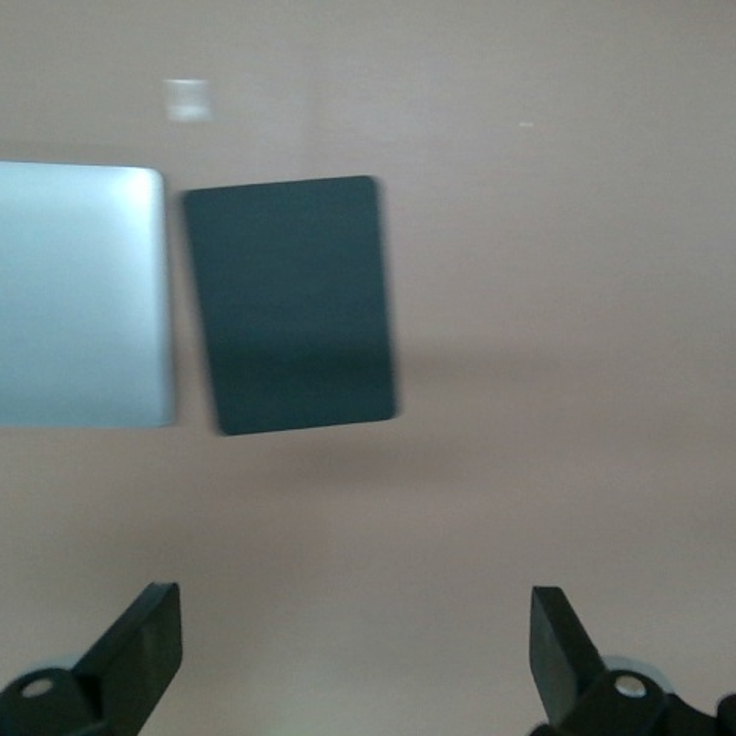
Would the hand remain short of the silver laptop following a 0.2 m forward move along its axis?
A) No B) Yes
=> B) Yes
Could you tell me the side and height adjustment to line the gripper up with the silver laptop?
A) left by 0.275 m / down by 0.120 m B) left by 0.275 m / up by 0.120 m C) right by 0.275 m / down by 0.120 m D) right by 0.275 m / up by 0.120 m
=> B) left by 0.275 m / up by 0.120 m
